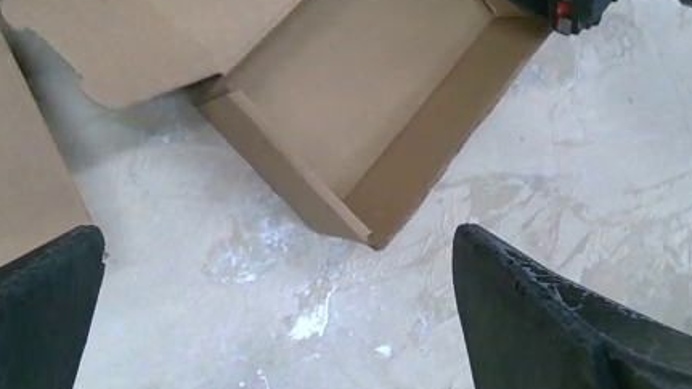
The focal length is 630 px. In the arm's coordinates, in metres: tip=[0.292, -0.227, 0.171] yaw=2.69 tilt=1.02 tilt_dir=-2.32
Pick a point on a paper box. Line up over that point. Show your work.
Paper box: at (344, 74)
Where the gripper would land: (146, 227)
Error right in the picture ≈ 0.100 m
Error up in the picture ≈ 0.080 m
Picture right, in the arm's axes = (cos(yaw), sin(yaw)) = (cos(2.69), sin(2.69)) = (-0.900, 0.436)
Picture up, in the arm's axes = (-sin(yaw), cos(yaw)) = (-0.436, -0.900)
Move = error right · picture right + error up · picture up = 0.100 · (-0.900, 0.436) + 0.080 · (-0.436, -0.900) = (-0.125, -0.028) m
Goal = tip + move = (0.292, -0.227) + (-0.125, -0.028) = (0.167, -0.255) m
Distance to move = √((-0.125)² + (-0.028)²) = 0.128 m
Lined up to begin with (within 0.02 m)? 0.128 ≥ 0.02, so no
